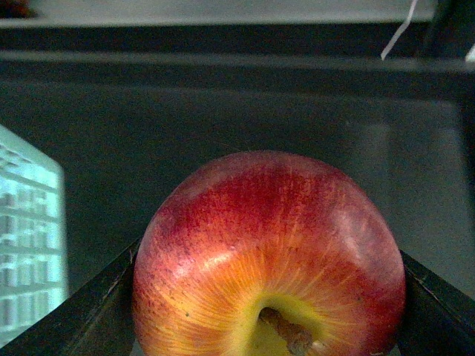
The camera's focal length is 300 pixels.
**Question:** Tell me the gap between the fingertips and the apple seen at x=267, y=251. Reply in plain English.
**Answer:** My estimate: 4.0 centimetres.

